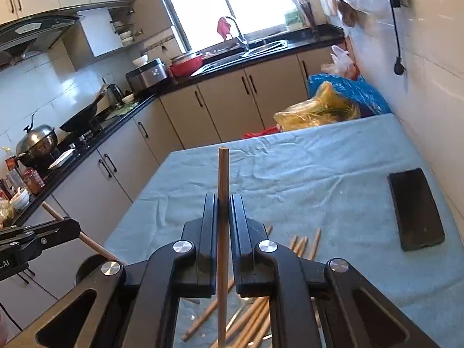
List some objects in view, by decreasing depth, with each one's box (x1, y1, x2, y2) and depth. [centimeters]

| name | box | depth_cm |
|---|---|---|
| red pot | [169, 55, 203, 78] | 186.5 |
| silver kettle | [106, 83, 124, 108] | 183.4 |
| red cloth | [217, 17, 231, 40] | 165.5 |
| black wok | [60, 91, 106, 133] | 131.8 |
| white plastic bag | [321, 45, 359, 80] | 105.9 |
| yellow plastic bag | [274, 81, 360, 131] | 86.0 |
| blue plastic bag | [308, 73, 392, 115] | 78.2 |

